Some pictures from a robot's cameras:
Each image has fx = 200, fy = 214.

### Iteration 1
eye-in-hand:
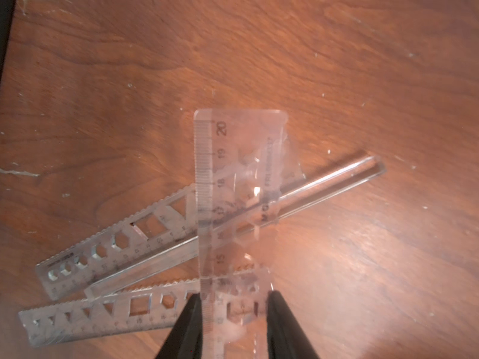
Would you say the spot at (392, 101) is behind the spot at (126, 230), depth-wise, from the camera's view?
no

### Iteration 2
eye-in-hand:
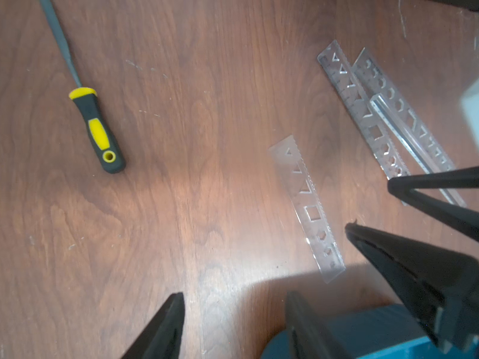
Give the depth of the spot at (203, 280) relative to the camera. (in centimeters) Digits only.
19.3
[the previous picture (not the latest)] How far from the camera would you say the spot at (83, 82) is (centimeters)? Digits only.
14.1
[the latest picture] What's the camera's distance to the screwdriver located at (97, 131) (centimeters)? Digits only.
15.0
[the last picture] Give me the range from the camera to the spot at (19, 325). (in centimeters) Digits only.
15.2
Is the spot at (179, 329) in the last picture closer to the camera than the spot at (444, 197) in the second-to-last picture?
yes
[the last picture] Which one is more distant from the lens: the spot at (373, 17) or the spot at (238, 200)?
spot at (373, 17)
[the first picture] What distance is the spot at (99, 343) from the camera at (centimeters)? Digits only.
16.5
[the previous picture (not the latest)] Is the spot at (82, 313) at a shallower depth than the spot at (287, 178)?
no
